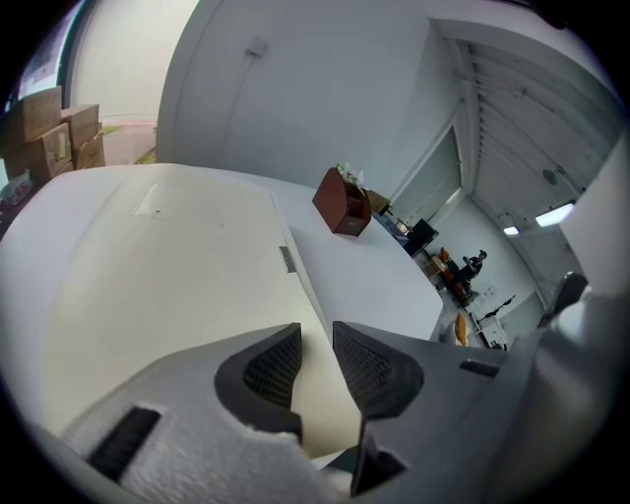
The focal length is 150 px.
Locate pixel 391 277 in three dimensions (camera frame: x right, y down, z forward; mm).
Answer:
(196, 69, 359)

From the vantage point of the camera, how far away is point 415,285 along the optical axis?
397 millimetres

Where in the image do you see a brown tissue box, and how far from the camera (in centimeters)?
(343, 202), 33.7 centimeters

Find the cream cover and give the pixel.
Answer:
(177, 265)

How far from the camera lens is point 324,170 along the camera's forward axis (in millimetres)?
1092

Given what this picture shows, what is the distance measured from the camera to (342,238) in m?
0.374

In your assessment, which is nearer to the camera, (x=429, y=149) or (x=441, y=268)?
(x=429, y=149)

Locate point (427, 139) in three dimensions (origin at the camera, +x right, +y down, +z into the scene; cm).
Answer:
(126.5, -126.0, 120.5)

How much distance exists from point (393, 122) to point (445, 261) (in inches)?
183.20

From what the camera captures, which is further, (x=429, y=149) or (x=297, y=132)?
(x=429, y=149)

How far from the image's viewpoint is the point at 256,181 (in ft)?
1.275

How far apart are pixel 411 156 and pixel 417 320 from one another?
1.823 m

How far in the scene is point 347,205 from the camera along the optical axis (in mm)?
328

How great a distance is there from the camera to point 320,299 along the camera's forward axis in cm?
21.7

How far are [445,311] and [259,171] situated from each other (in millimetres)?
4119

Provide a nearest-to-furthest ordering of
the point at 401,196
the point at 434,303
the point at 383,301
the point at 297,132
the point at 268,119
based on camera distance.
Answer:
the point at 383,301 < the point at 434,303 < the point at 268,119 < the point at 297,132 < the point at 401,196

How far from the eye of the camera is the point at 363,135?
0.954 metres

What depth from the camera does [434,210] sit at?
3.491 metres

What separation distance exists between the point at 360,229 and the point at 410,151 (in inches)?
63.63
